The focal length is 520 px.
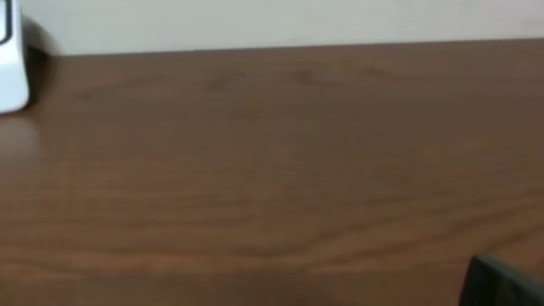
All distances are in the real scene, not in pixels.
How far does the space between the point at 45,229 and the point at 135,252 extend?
6.9cm

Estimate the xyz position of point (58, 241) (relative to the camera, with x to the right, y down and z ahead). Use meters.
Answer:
(-0.142, 0.059, 0.335)

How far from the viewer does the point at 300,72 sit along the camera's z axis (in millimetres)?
553

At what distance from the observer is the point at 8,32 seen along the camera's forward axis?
45.5 cm

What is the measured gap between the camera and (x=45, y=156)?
1.359ft

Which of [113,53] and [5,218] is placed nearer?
[5,218]

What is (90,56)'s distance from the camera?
577mm

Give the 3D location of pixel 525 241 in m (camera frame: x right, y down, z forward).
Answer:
(0.157, 0.055, 0.359)

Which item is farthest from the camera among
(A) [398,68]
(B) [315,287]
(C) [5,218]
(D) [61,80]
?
(A) [398,68]

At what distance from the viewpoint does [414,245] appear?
1.145 feet

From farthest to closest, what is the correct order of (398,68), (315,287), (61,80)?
(398,68) > (61,80) > (315,287)

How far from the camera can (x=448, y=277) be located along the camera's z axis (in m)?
0.33

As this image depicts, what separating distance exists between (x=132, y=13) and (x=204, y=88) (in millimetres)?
134

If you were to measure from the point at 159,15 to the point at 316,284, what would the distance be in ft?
1.21

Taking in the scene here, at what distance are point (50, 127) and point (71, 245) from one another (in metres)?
0.16

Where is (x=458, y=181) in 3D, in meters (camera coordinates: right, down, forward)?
(0.133, 0.020, 0.407)

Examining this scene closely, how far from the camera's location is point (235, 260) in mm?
331

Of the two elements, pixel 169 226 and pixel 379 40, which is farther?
pixel 379 40

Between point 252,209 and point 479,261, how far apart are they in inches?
10.84

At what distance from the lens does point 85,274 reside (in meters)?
0.31

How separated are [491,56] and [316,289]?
389mm

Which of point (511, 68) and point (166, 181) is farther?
point (511, 68)

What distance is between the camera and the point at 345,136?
0.45m
